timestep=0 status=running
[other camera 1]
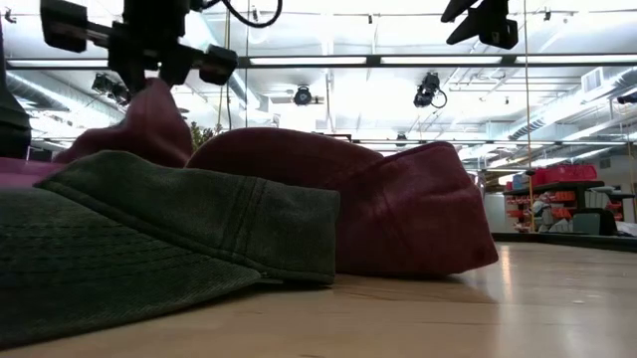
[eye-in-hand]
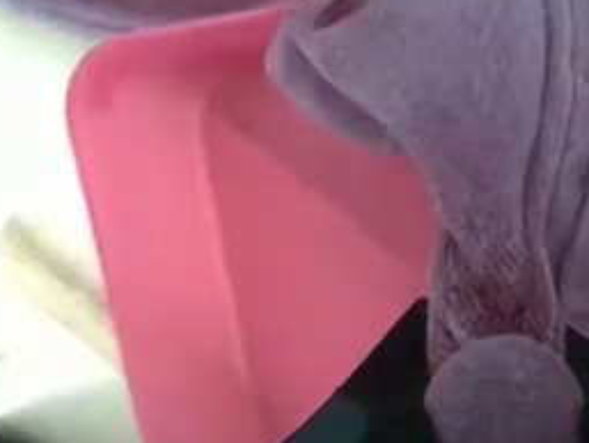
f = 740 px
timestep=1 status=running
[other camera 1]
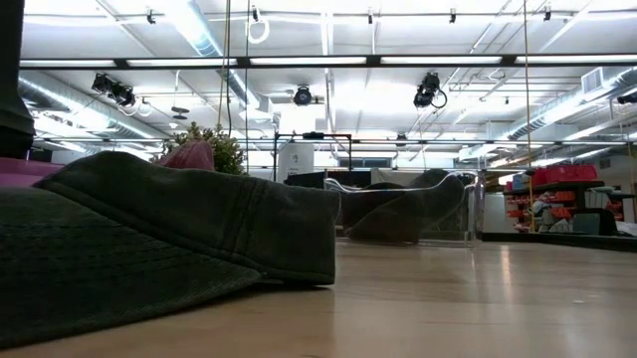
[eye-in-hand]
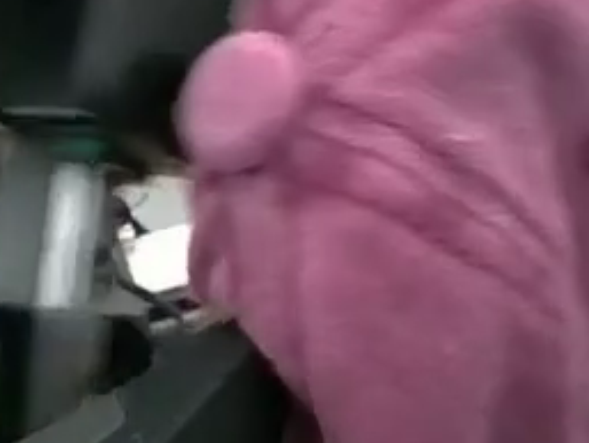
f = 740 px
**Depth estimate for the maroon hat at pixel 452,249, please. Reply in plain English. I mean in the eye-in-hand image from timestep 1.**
Its depth is about 9.1 centimeters.

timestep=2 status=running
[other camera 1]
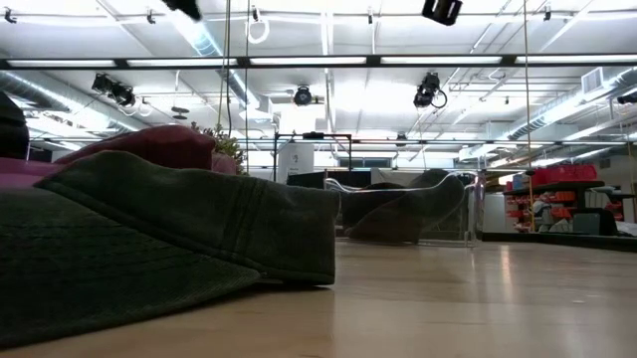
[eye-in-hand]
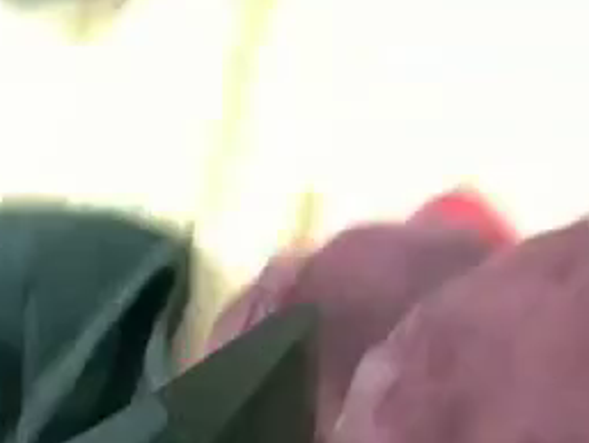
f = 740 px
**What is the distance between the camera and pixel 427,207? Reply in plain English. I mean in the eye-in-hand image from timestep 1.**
Its depth is about 9.0 centimeters.

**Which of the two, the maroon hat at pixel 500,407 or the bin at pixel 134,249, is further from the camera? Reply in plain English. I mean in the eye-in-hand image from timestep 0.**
The bin is more distant.

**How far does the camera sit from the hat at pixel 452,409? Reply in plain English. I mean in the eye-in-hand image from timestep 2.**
That's 25.1 centimeters.

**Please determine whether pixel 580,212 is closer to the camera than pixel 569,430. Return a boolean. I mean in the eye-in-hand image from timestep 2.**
False

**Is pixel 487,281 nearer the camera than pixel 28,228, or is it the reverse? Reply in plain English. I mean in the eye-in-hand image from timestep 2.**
It looks like pixel 487,281 is nearer.

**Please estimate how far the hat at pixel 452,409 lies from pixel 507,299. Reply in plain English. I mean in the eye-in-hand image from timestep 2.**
Just about 4.3 centimeters.

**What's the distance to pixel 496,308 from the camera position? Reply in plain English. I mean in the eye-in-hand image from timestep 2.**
Estimated at 25.6 centimeters.

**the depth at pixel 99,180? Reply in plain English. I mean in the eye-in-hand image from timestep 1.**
Its depth is about 12.3 centimeters.

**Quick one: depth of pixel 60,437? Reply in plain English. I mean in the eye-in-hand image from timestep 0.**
I'd estimate 28.1 centimeters.

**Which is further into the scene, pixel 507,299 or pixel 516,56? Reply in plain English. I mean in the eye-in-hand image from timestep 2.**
I think pixel 516,56.

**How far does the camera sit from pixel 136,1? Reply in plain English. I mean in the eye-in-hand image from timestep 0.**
That's 21.9 centimeters.

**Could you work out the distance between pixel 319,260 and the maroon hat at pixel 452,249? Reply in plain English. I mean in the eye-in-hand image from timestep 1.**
Best guess: 1.6 centimeters.

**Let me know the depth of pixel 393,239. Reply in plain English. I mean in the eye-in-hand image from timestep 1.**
I'd estimate 9.1 centimeters.

